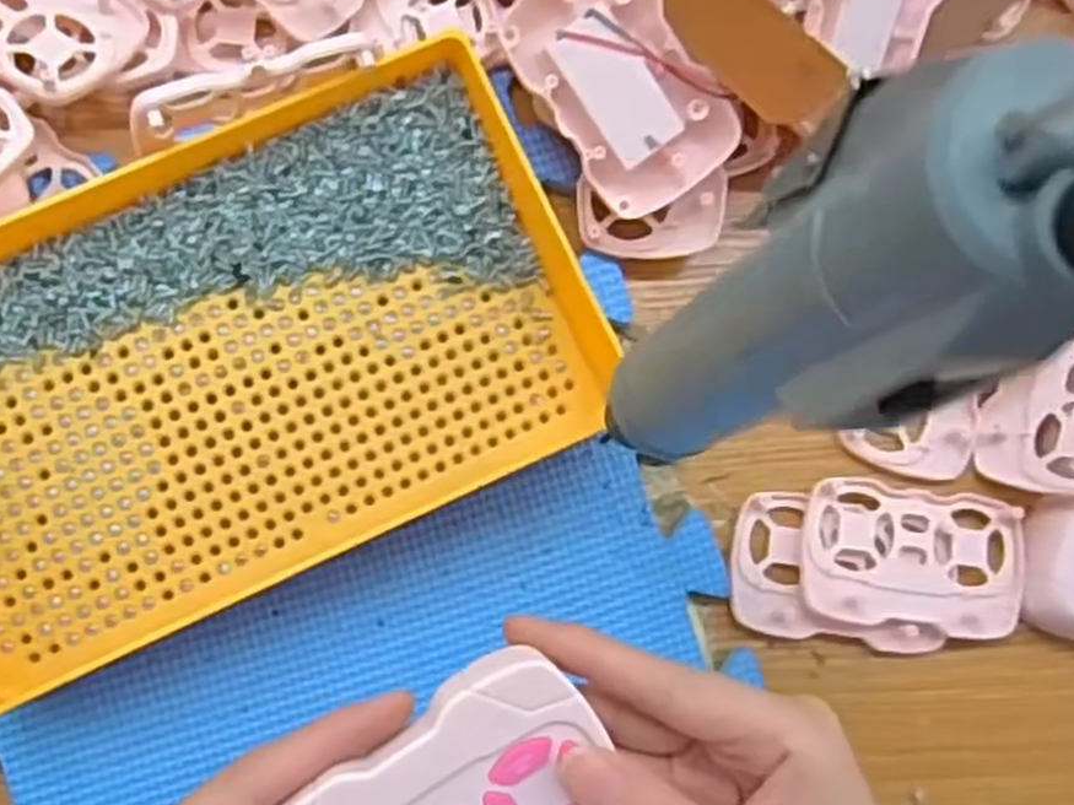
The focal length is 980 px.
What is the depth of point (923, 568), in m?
0.371
